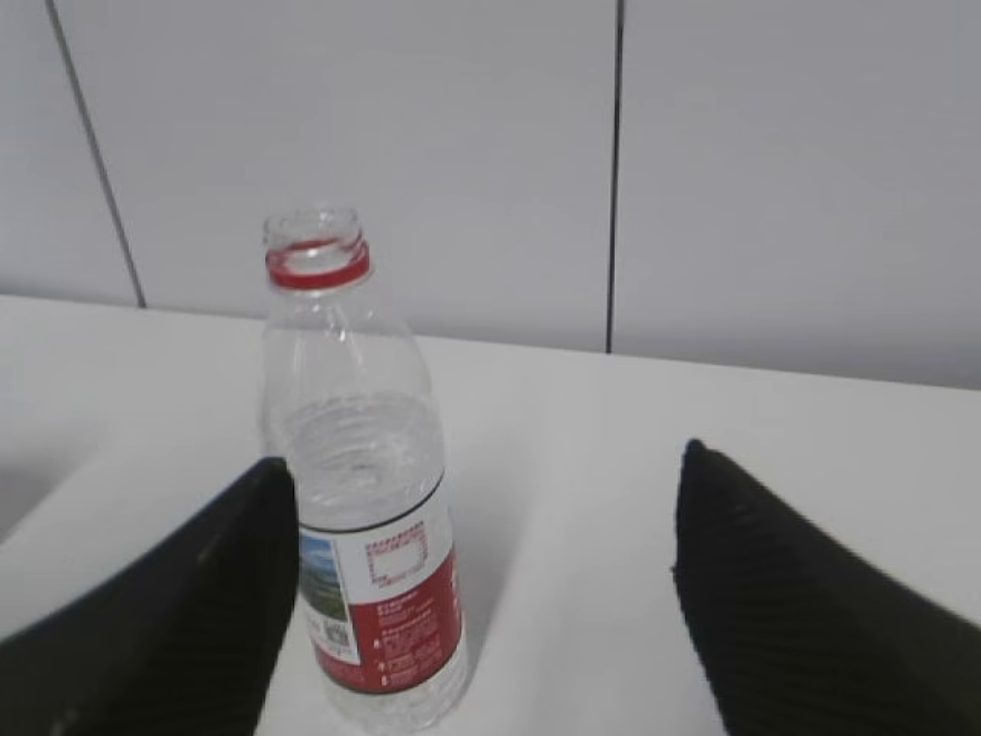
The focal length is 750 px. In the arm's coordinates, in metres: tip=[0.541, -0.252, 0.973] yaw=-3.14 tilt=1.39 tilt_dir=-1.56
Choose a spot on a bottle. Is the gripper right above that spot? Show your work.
Bottle: at (370, 505)
Where the gripper would land: below the image
Offset right in the image ≈ -0.038 m
Offset up in the image ≈ 0.092 m
Image right, in the arm's axes = (cos(yaw), sin(yaw)) = (cos(-3.14), sin(-3.14)) = (-1.000, -0.002)
Image up, in the arm's axes = (-sin(yaw), cos(yaw)) = (0.002, -1.000)
Move = offset right * image right + offset up * image up = -0.038 * (-1.000, -0.002) + 0.092 * (0.002, -1.000) = (0.038, -0.092) m
New position = tip + move = (0.541, -0.252) + (0.038, -0.092) = (0.579, -0.344) m
Distance to move = sqrt(0.038^2 + (-0.092)^2) = 0.100 m
Lined up (within 0.02 m)? 0.100 >= 0.02, so no
